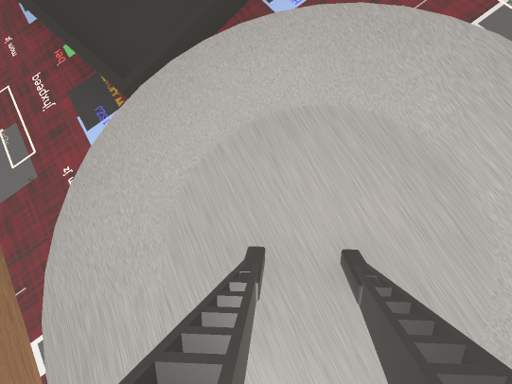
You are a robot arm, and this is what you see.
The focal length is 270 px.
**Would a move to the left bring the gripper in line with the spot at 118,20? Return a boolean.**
True

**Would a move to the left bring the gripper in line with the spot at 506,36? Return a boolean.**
False

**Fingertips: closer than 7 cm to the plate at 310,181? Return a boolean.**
True

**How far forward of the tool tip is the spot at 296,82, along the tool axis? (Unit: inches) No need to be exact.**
About 2 in, forward only.

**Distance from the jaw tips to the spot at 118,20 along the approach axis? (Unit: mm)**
It's 112 mm.

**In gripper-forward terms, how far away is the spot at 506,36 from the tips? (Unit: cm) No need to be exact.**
6 cm from the fingertips.

